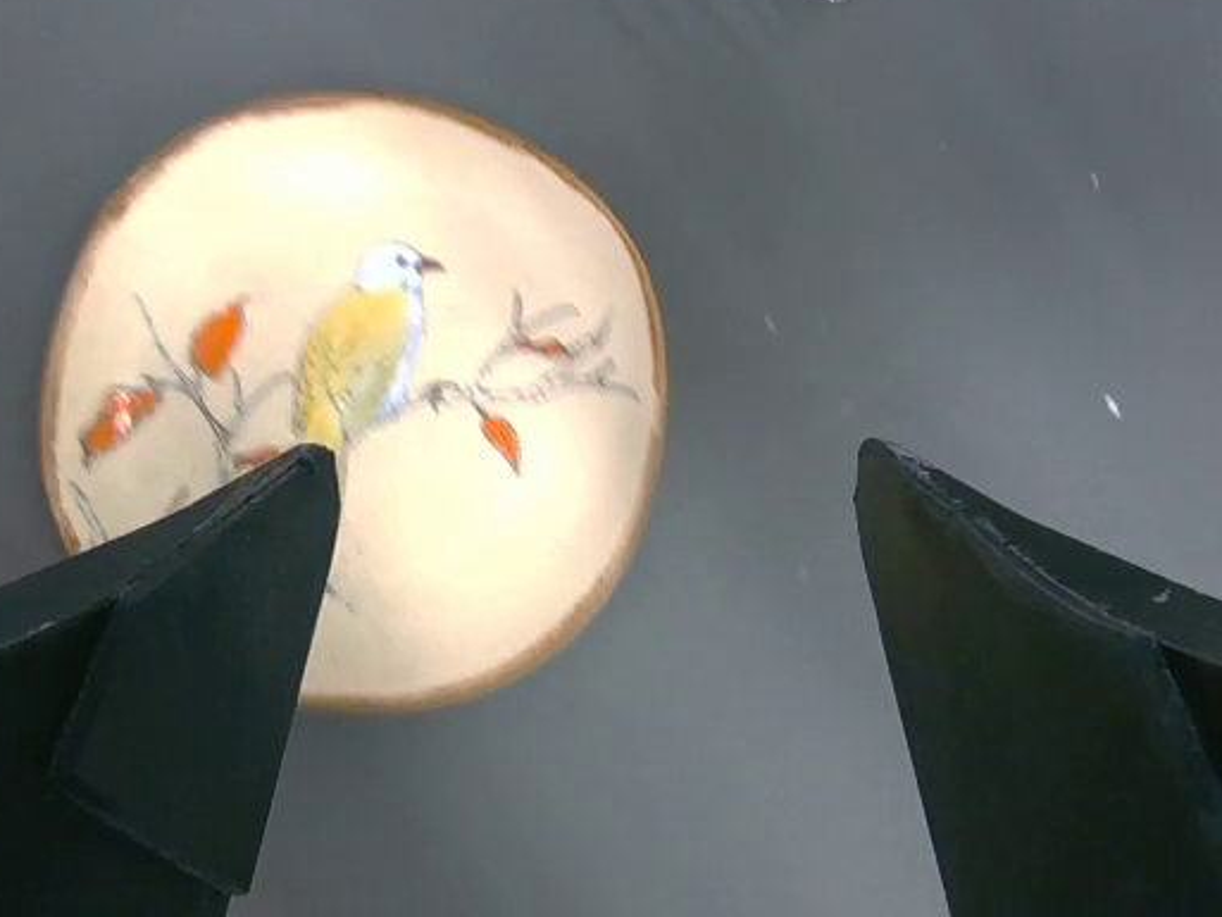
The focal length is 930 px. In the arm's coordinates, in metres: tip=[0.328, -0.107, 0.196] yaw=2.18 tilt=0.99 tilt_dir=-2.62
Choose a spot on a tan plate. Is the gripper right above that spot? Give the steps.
Tan plate: pixel (365, 275)
Spot straight below the gripper: (534, 458)
Offset right in the image: about -0.058 m
Offset up in the image: about 0.062 m
Image right, in the arm's axes = (cos(yaw), sin(yaw)) = (cos(2.18), sin(2.18)) = (-0.572, 0.820)
Image up, in the arm's axes = (-sin(yaw), cos(yaw)) = (-0.820, -0.572)
Move = offset right * image right + offset up * image up = -0.058 * (-0.572, 0.820) + 0.062 * (-0.820, -0.572) = (-0.018, -0.083) m
Target = tip + move = (0.328, -0.107) + (-0.018, -0.083) = (0.310, -0.190) m
Distance to move = sqrt((-0.018)^2 + (-0.083)^2) = 0.085 m
Lined up (within 0.02 m)? 0.085 >= 0.02, so no
